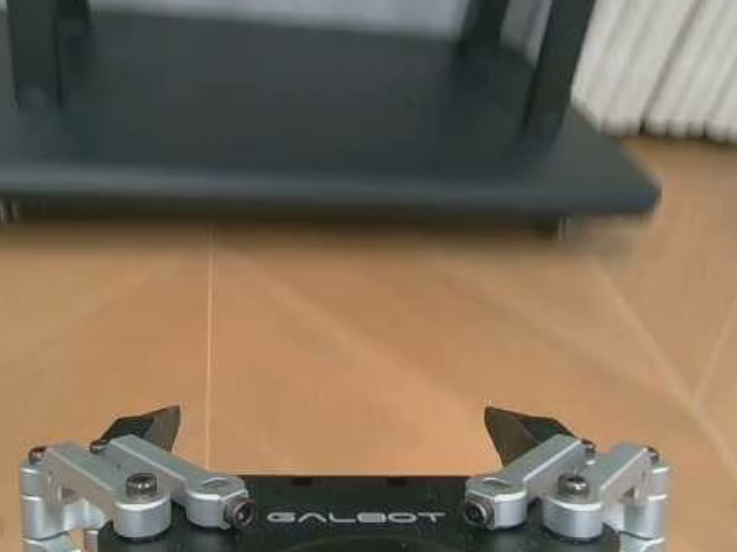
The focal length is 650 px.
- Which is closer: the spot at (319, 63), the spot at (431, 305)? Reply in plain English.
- Of the two, the spot at (319, 63) and the spot at (431, 305), the one nearest the camera is the spot at (431, 305).
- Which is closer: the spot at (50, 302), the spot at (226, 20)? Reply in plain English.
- Of the two, the spot at (50, 302) and the spot at (226, 20), the one nearest the camera is the spot at (50, 302).
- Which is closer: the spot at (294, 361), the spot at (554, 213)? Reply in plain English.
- Of the two, the spot at (294, 361) and the spot at (554, 213), the one nearest the camera is the spot at (294, 361).
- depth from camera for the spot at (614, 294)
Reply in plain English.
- The spot at (614, 294) appears at a camera distance of 676mm.
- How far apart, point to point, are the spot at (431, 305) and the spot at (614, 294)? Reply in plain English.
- The actual distance between the spot at (431, 305) and the spot at (614, 294) is close to 202mm.
